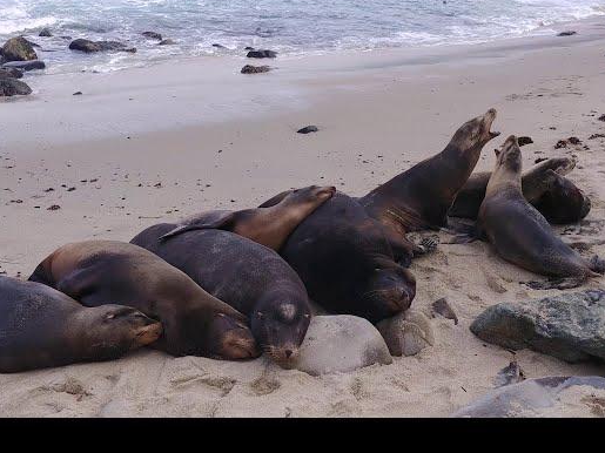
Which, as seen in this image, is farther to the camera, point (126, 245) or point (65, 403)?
point (126, 245)

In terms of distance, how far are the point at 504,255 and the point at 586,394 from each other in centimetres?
214

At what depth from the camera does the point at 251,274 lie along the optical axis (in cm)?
459

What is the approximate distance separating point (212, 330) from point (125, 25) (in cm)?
1836

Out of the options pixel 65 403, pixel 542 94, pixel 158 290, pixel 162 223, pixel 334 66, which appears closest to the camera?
pixel 65 403

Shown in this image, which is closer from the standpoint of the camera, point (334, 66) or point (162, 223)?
point (162, 223)

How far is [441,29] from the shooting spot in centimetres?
1984

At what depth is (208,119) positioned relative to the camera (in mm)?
9874

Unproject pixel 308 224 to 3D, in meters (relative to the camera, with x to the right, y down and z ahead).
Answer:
(0.04, -0.01, 5.29)

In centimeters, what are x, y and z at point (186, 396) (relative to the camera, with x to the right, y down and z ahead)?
(-58, 85, 365)

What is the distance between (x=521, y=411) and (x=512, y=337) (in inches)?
38.5

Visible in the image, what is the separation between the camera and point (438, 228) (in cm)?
619

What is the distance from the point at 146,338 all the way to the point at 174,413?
2.53ft

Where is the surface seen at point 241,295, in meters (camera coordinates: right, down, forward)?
(-0.38, 0.43, 4.51)

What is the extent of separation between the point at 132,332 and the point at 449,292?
215 centimetres

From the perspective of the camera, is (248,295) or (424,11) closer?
(248,295)

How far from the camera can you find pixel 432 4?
977 inches

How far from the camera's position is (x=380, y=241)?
512 cm

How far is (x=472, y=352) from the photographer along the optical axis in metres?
4.12

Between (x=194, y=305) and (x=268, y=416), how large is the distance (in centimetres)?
116

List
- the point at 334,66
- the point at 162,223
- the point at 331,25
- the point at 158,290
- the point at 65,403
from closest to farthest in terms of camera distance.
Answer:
the point at 65,403 < the point at 158,290 < the point at 162,223 < the point at 334,66 < the point at 331,25

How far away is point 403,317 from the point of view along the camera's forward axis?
4.40 meters

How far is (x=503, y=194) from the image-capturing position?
19.5ft
